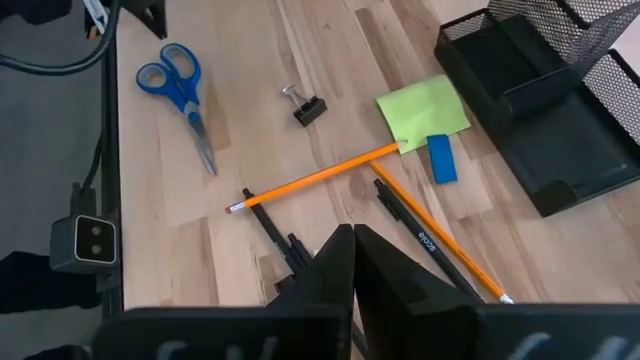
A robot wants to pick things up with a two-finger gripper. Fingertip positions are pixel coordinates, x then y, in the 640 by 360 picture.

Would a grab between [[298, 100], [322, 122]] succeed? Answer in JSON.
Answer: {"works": true}

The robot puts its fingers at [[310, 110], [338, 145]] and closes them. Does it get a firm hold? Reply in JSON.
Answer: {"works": false, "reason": "finger_hits_object"}

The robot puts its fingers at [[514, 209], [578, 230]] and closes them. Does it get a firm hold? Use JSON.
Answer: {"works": false, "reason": "slips"}

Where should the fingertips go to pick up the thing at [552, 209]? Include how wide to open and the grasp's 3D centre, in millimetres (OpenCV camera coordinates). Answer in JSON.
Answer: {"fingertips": [[535, 181], [563, 217]], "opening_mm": 34, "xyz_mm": [184, 14, 266]}

